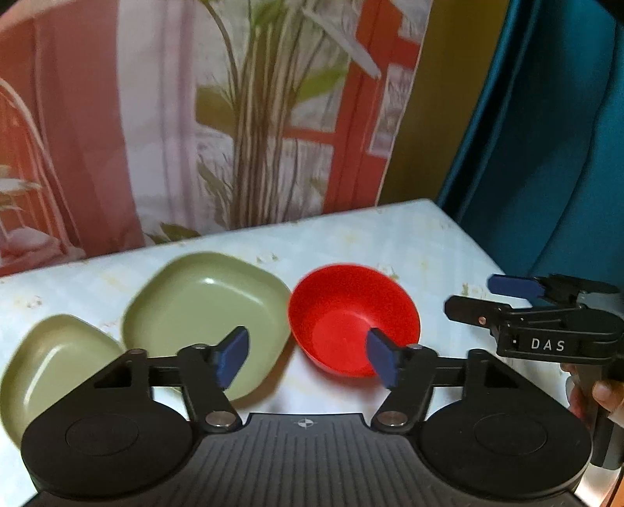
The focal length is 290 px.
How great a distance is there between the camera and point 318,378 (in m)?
0.246

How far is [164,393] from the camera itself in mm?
210

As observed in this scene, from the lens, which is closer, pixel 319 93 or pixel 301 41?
pixel 301 41

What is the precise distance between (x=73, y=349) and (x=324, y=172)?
393 millimetres

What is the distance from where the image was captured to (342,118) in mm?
368

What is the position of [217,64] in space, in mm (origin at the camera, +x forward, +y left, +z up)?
(264, 100, 226)

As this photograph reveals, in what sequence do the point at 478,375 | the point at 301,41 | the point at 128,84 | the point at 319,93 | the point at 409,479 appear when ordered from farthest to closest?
the point at 319,93 → the point at 301,41 → the point at 128,84 → the point at 478,375 → the point at 409,479

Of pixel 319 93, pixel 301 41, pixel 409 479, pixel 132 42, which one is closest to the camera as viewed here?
pixel 409 479

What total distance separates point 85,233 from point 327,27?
43.7 centimetres

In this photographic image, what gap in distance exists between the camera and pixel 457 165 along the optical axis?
0.569 metres

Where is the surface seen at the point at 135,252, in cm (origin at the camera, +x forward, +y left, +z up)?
(33.2, 22.0, 1.4)

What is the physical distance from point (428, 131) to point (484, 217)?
0.195m

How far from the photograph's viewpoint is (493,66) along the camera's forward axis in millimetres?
395

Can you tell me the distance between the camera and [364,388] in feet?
0.799

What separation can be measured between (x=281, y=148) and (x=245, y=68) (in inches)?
4.84

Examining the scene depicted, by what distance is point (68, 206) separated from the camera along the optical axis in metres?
0.304

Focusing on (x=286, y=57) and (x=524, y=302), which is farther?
(x=524, y=302)

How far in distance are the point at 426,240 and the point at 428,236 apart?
1.1cm

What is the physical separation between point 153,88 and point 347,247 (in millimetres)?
315

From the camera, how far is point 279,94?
315 millimetres

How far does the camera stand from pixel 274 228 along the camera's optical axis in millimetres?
398

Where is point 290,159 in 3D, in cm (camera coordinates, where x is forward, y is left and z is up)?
(38.6, 2.2, 14.4)

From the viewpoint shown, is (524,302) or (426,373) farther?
(524,302)
